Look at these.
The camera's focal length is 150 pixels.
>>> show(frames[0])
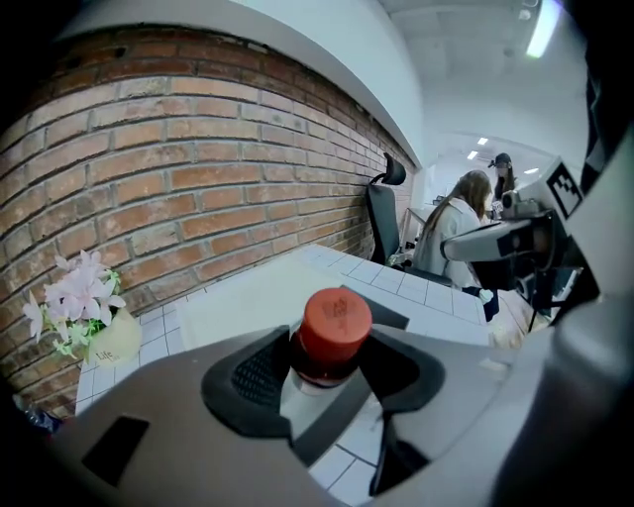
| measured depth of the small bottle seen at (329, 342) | 6 centimeters |
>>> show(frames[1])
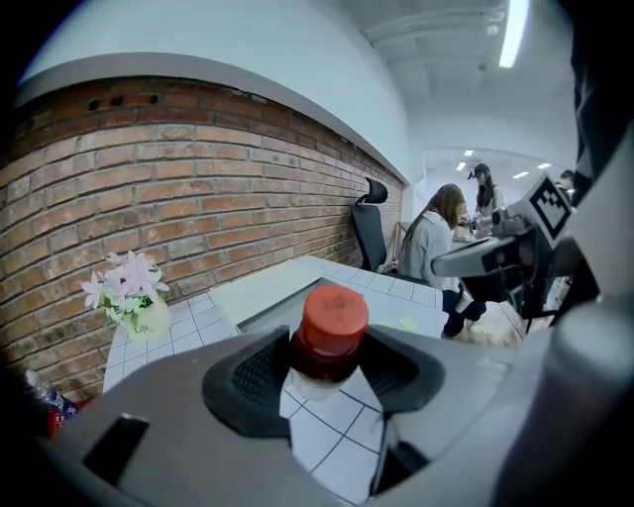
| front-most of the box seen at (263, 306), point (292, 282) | The box seen at (263, 306) |
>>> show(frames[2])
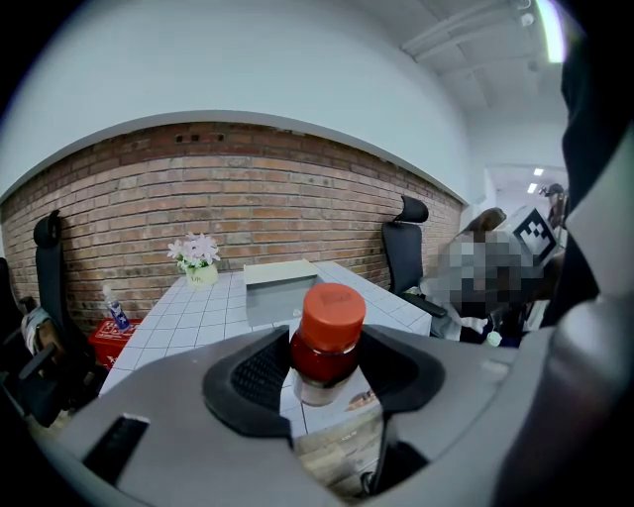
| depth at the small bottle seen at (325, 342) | 6 centimeters |
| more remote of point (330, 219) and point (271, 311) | Point (330, 219) |
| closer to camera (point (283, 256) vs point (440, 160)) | Point (283, 256) |
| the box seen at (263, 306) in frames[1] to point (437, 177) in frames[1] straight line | 483 centimeters |
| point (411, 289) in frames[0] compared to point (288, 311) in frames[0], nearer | Point (288, 311) in frames[0] |
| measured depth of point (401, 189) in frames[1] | 226 centimeters |
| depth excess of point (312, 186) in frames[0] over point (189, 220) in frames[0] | 26 centimeters |
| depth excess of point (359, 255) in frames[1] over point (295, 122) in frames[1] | 72 centimeters |
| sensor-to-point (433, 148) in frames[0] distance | 177 centimeters |
